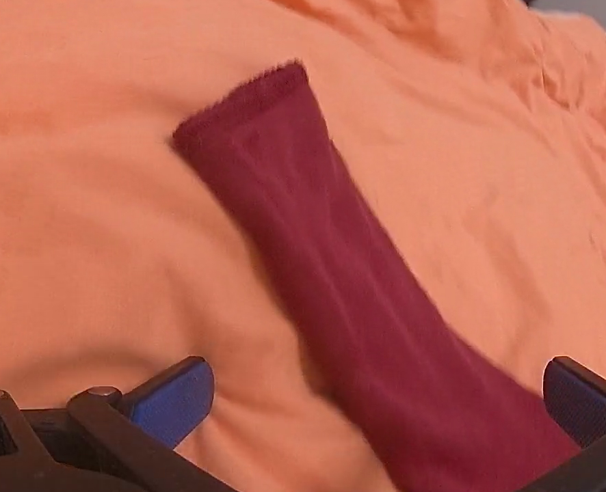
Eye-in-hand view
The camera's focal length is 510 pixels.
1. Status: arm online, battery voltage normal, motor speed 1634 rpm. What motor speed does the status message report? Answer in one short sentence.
The reported motor speed is 1634 rpm.
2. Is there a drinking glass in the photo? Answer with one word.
No
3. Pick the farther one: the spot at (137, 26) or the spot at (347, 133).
the spot at (347, 133)
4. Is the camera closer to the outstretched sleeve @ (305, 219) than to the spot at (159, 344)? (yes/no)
no
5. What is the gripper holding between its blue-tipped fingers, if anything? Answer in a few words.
Nothing, it's open
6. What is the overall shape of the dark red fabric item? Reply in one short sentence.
It is long and tube-like, with a straight edge at its upper end.
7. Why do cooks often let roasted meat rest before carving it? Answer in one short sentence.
Resting helps the meat keep more of its juices when it is cut.
